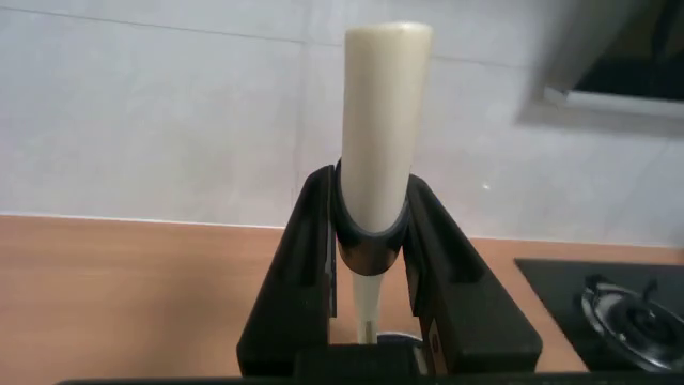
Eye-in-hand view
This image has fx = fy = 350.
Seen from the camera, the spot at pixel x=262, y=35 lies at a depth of 23 inches.
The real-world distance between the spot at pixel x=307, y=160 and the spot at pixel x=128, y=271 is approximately 15 inches.
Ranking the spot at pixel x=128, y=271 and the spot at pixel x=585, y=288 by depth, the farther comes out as the spot at pixel x=585, y=288.
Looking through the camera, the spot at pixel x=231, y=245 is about 28 inches away.
